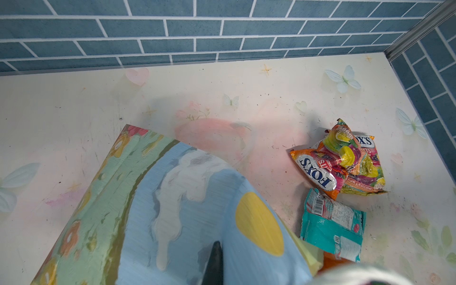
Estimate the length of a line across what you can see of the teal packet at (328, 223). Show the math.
True size ≈ 13.7 cm
Endpoints: (304, 212), (362, 239)
Apparent size = √((362 − 304)² + (239 − 212)²) = 64 px
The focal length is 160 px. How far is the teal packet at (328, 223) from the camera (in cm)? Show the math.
Depth = focal length × true size / apparent size = 160 × 13.7 / 64 = 34.2 cm
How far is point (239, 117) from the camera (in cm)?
39.7
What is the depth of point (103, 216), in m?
0.141
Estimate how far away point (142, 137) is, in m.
0.186
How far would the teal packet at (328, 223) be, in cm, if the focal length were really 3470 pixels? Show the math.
Depth = focal length × true size / apparent size = 3470 × 13.7 / 64 = 742.8 cm
